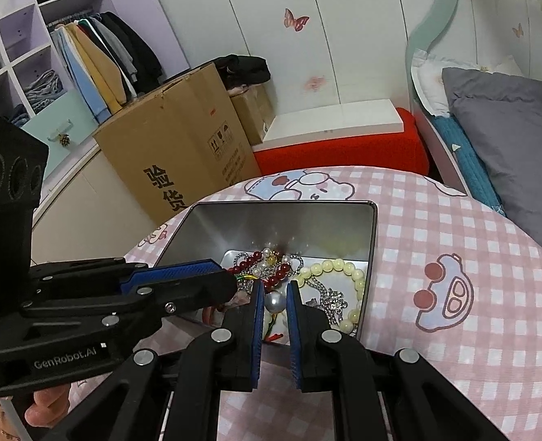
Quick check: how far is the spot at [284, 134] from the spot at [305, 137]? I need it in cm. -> about 10.4 cm
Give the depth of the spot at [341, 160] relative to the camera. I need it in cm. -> about 103.3 cm
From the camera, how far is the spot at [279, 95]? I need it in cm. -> about 122.1 cm
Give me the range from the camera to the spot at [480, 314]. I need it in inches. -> about 4.8 in
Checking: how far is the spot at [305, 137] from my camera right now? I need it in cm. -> about 104.9 cm
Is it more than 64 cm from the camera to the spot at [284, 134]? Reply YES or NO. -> YES
